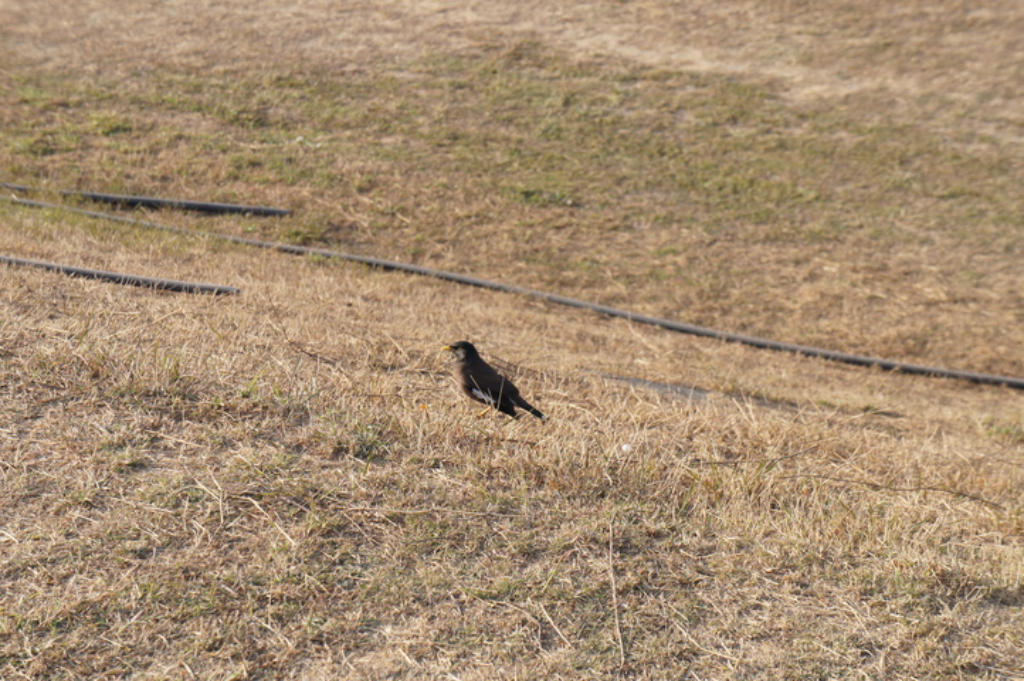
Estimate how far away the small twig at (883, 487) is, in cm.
380.0
